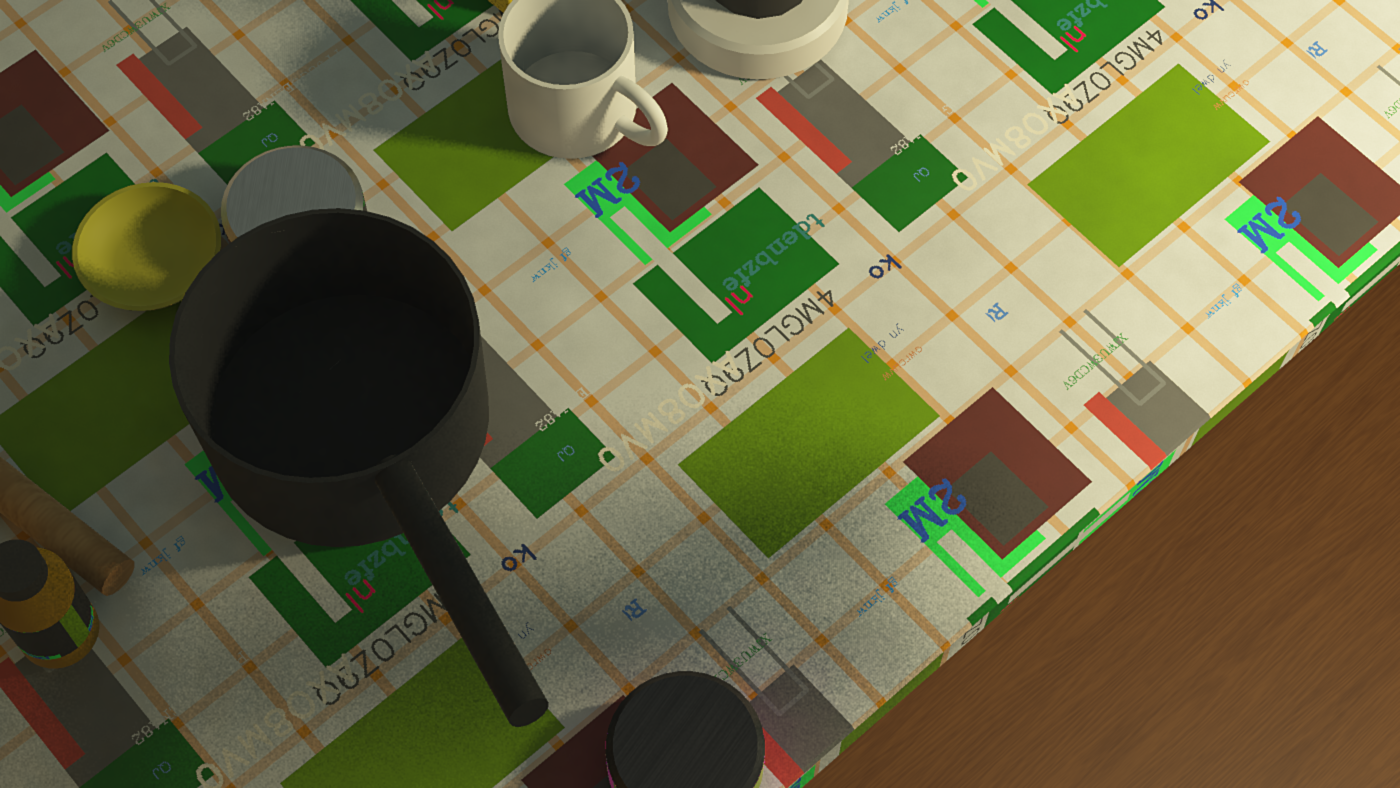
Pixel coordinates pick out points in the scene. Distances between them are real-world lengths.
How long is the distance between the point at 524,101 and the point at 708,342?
0.184 metres

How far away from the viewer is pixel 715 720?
121.5 cm

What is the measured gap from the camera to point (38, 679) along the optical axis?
126.1 cm

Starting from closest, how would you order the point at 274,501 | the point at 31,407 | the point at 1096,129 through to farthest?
1. the point at 274,501
2. the point at 31,407
3. the point at 1096,129

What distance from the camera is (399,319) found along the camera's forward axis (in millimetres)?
1357

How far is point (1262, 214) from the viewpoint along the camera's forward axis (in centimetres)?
139.5

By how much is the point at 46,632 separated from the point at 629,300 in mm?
388

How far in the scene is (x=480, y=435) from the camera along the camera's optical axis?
4.285 feet

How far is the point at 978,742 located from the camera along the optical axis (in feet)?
6.633

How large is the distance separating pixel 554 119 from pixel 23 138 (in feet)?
1.104

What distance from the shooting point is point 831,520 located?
4.279 ft

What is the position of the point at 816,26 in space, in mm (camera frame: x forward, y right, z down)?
(1414, 72, -228)

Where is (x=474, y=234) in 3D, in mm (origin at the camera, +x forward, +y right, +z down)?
(1388, -137, -97)

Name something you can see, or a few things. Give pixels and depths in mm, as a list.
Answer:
- bowl [145, 245]: 1380 mm
- bottle [44, 606]: 1202 mm

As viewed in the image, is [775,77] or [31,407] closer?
[31,407]

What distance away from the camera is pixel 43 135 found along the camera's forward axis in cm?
141.9

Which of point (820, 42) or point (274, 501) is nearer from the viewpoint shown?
point (274, 501)

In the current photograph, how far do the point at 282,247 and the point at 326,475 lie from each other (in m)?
0.133
